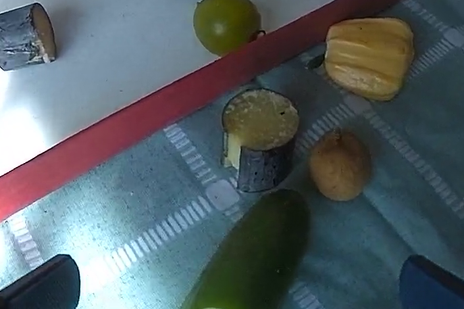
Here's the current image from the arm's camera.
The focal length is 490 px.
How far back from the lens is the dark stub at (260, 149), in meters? approximately 0.203 m
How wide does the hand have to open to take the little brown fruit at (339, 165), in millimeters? approximately 30 mm
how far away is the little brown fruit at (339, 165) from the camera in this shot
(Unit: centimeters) approximately 21.0 cm
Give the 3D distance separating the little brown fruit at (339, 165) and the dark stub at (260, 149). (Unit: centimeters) approximately 3.6 cm
